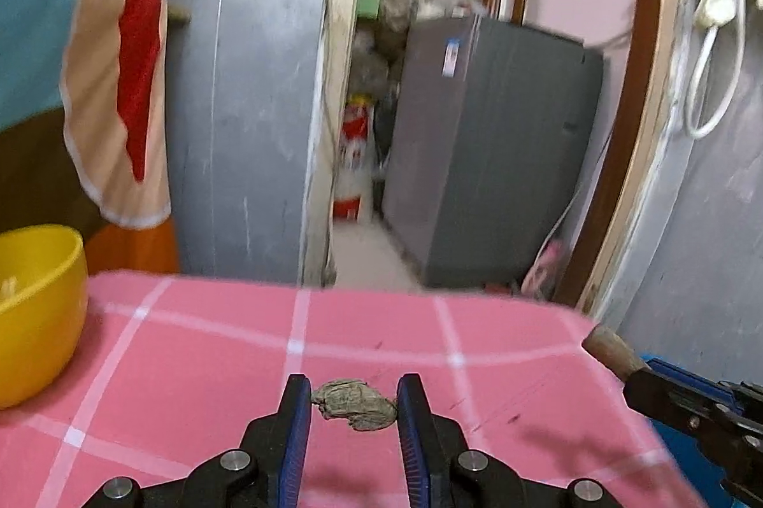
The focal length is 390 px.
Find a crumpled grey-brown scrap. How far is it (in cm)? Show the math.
Pixel: (355, 405)
Opposite edges: (347, 423), (364, 381)
Span in the image = sqrt((364 - 347)^2 + (423 - 381)^2) = 45 px
True span: about 1.4 cm
Distance = focal length * true span / span in the image = 390 * 1.4 / 45 = 12.1 cm
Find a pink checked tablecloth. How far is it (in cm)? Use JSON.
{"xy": [195, 367], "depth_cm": 20.8}
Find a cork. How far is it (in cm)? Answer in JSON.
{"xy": [610, 352], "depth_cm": 13.7}
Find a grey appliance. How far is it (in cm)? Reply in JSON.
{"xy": [488, 151], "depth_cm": 97.6}
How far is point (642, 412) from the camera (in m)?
0.122
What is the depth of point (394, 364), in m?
0.241
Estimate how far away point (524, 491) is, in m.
0.067
